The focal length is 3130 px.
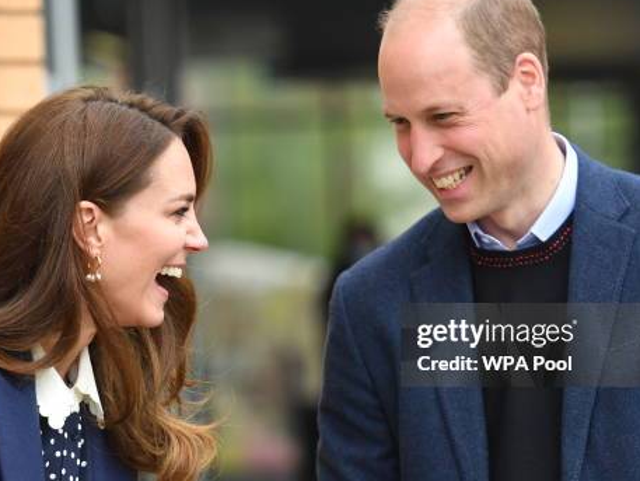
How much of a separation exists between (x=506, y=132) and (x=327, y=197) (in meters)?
19.9

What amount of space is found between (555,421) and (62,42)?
3.90m

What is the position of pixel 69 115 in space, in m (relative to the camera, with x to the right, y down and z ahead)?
(-0.45, -0.23, 5.66)

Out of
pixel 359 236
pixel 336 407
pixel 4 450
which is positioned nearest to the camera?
pixel 4 450

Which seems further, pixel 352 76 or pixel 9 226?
pixel 352 76

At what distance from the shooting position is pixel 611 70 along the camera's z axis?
2150cm

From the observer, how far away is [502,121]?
19.2 ft

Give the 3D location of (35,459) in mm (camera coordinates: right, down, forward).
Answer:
(-494, 379, 5433)

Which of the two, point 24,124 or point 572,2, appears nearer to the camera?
point 24,124

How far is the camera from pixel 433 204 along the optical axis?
2408 cm

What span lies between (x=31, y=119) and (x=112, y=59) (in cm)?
615

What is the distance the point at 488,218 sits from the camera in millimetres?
6156

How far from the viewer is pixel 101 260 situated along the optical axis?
5723mm

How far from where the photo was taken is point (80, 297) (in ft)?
18.5

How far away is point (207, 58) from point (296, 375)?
10.9ft

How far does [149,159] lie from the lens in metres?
5.75

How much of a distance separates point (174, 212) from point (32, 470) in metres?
0.65

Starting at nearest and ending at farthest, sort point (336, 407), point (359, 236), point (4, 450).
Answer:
point (4, 450) → point (336, 407) → point (359, 236)

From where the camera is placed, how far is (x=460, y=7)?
5982 millimetres

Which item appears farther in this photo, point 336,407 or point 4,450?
point 336,407

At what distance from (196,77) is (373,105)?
1480 mm

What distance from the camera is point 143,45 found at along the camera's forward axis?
11.6 m

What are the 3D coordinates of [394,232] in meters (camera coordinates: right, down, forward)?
(0.59, -0.07, 24.97)
